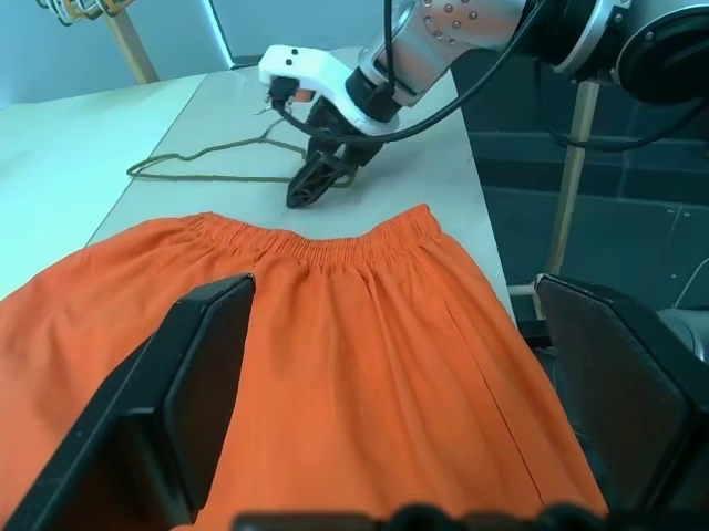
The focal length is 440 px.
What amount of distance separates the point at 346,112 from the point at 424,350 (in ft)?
0.638

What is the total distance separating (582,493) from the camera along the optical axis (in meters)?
0.179

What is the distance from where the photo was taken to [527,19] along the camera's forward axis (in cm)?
26.4

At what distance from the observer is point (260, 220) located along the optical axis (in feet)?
1.313

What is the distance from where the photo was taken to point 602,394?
7.9 cm

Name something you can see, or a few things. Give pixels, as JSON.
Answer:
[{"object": "thin olive-green wire hanger", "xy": [212, 166]}]

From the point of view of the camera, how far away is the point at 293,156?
47.0 cm

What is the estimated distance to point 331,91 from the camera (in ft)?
1.095

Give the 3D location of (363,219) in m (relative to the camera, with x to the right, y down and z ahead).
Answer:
(0.009, -0.039, 0.372)

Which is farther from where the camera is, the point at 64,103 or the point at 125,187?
the point at 64,103

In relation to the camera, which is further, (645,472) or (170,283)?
(170,283)

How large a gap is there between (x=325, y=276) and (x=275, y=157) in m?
0.218

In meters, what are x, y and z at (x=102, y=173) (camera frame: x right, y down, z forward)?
(-0.308, -0.114, 0.533)

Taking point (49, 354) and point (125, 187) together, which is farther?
point (125, 187)

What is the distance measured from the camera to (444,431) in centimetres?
21.6

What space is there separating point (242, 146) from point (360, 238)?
0.249 m

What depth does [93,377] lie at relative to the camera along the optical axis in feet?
0.934

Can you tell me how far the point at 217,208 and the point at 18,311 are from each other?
0.598 feet
